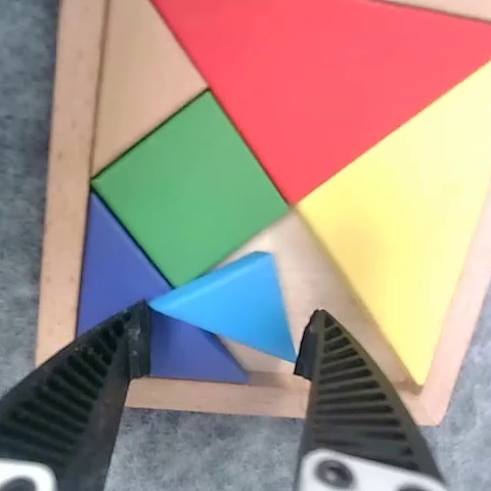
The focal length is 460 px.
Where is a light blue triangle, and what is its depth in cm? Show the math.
Pixel: (237, 308)
Endpoints: (220, 335), (250, 254)
Size in the image = sqrt((250 - 220)**2 + (335 - 254)**2) = 86 px
Actual size ~ 2.3 cm
Depth = focal length * actual size / size in the image = 460 * 2.3 / 86 = 12.3 cm
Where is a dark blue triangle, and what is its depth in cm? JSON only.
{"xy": [112, 287], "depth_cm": 11.9}
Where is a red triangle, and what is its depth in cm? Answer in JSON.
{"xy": [335, 83], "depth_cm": 11.3}
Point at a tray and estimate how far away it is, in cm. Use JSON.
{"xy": [74, 153], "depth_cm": 10.8}
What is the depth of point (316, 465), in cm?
7.4
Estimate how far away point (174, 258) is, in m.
0.118
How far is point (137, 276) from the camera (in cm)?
11.8
